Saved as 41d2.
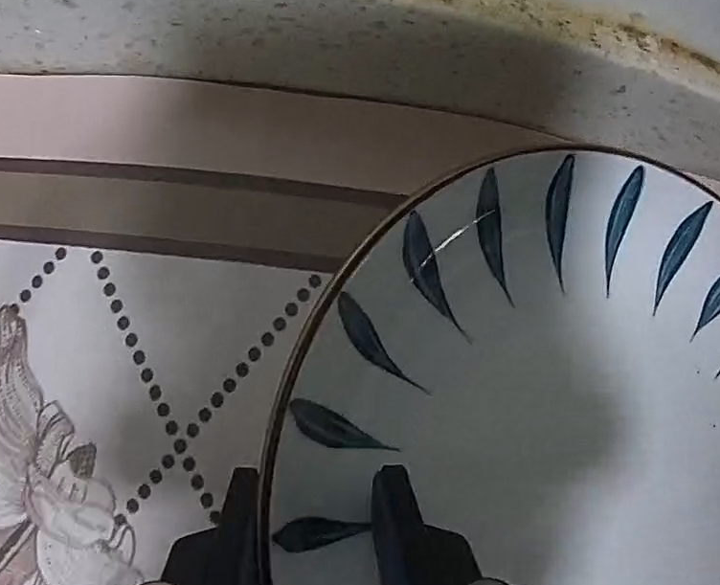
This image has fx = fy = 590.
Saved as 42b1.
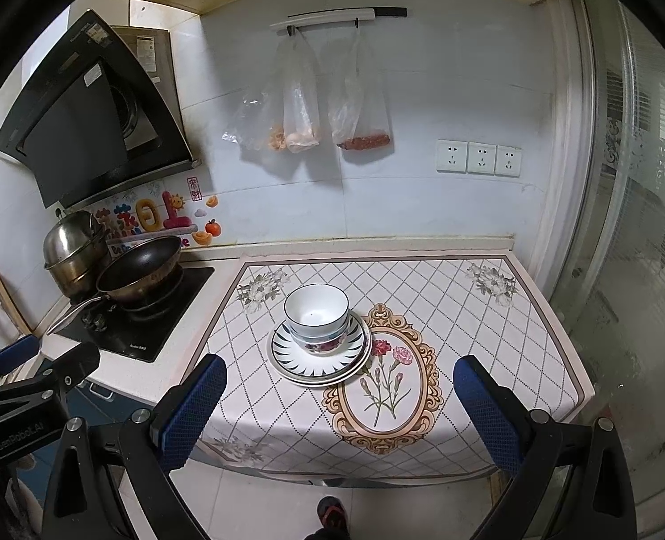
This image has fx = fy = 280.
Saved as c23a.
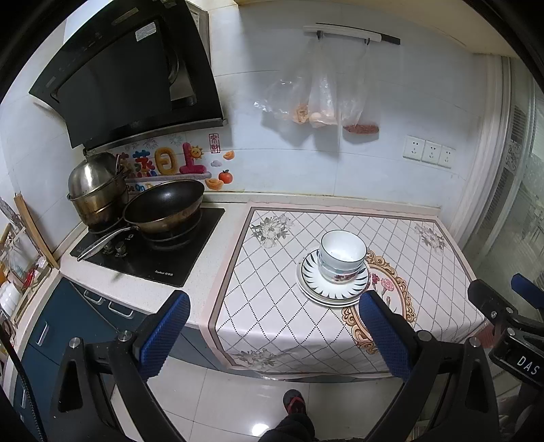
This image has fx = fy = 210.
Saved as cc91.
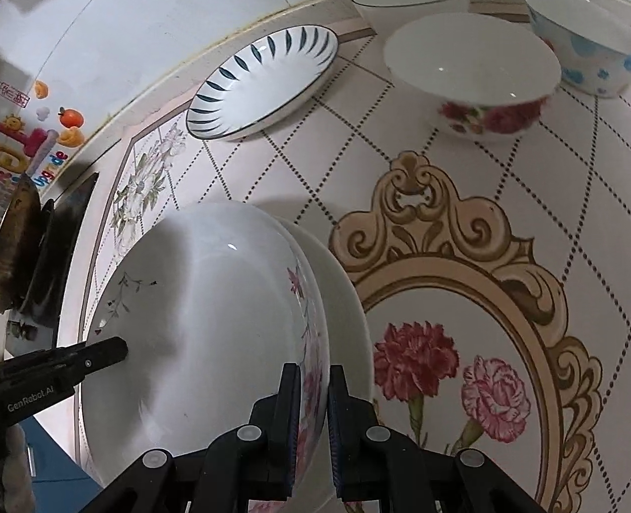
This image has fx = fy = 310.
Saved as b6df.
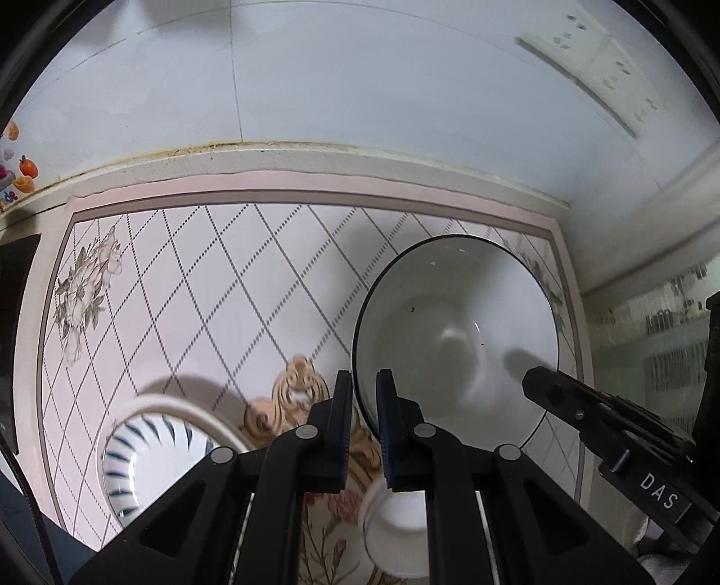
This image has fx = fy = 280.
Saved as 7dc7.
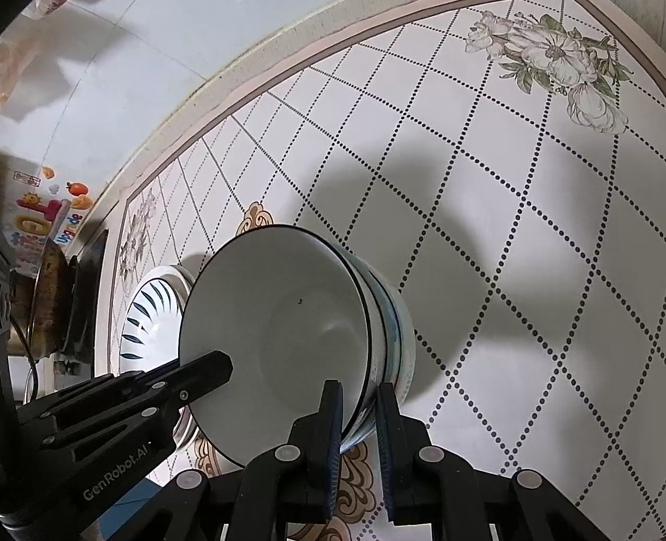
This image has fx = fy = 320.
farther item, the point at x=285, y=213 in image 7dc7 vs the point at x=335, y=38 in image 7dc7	the point at x=335, y=38 in image 7dc7
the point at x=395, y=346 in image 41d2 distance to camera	13.4 centimeters
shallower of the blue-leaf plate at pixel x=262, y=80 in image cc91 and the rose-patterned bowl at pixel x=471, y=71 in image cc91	the rose-patterned bowl
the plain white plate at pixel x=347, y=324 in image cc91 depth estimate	13.1 centimeters
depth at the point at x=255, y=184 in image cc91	24.5 centimeters
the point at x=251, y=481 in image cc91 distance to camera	5.9 centimeters
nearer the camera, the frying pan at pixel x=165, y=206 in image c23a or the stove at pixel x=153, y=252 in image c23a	the stove
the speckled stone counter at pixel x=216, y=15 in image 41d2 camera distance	13.6 centimeters
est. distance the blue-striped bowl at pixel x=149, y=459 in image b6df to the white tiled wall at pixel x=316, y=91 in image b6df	41.0 centimeters
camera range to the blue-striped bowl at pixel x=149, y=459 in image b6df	17.9 centimeters
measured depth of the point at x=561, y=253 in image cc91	13.2 centimeters
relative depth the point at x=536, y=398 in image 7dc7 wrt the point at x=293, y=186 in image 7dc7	-14.4 centimeters
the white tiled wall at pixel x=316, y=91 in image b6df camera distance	21.9 centimeters
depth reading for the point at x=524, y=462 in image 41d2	14.6 centimeters
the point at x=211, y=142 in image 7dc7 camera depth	41.0 centimeters
